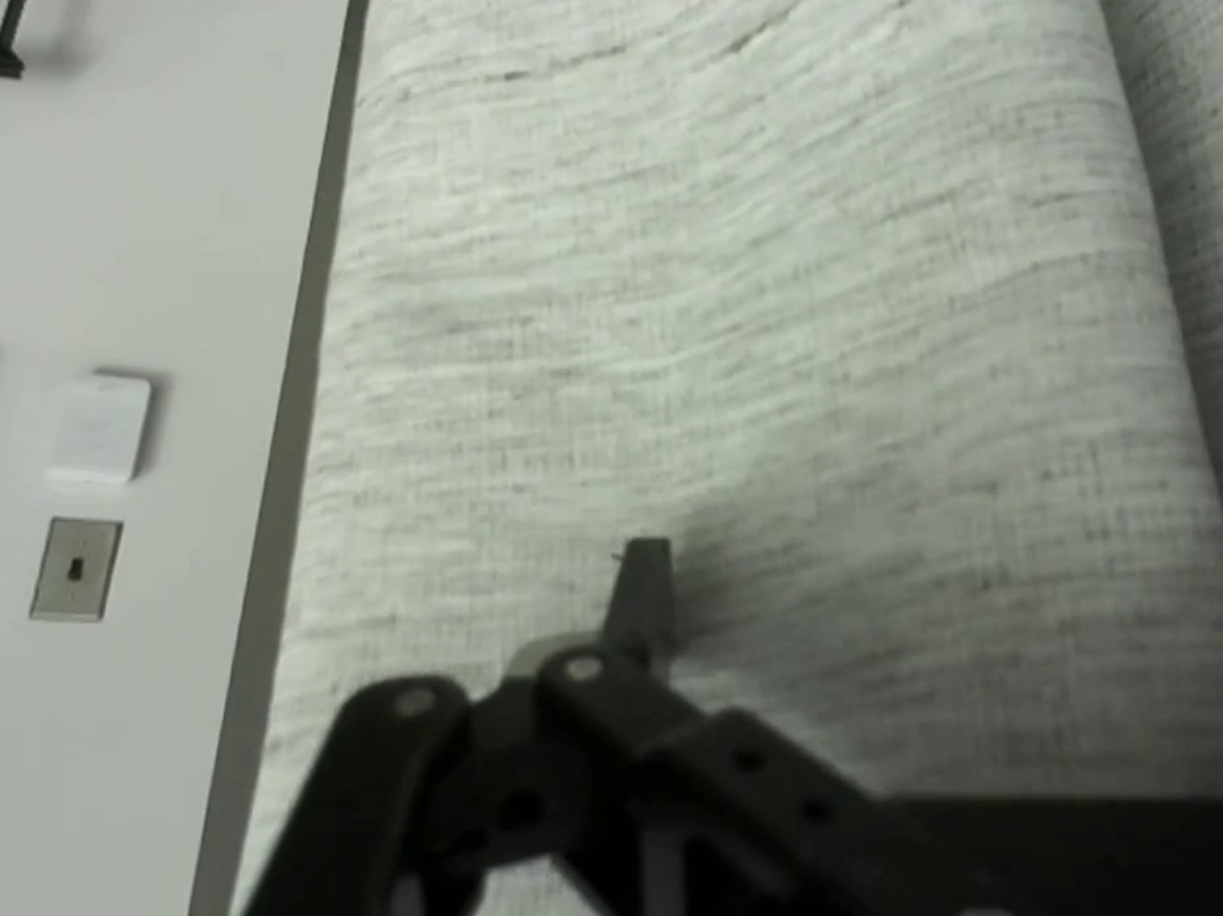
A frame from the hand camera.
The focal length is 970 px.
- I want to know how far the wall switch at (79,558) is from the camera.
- The camera is 109 centimeters from the wall switch at (79,558).
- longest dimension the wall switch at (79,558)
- 11 centimeters or so.
